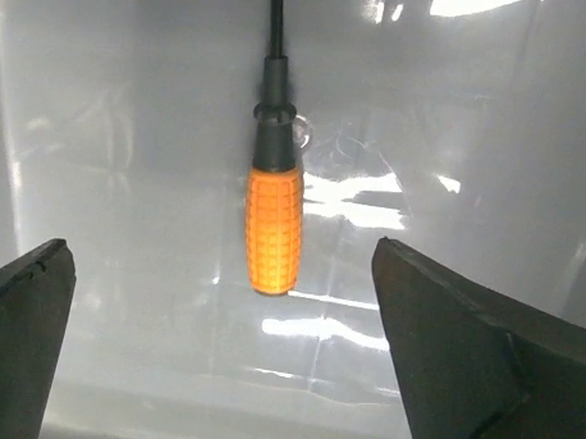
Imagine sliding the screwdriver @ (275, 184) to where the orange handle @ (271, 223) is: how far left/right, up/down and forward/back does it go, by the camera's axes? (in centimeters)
left: 0.1 centimetres / down: 1.5 centimetres / forward: 0.5 centimetres
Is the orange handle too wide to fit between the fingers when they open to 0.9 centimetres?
yes
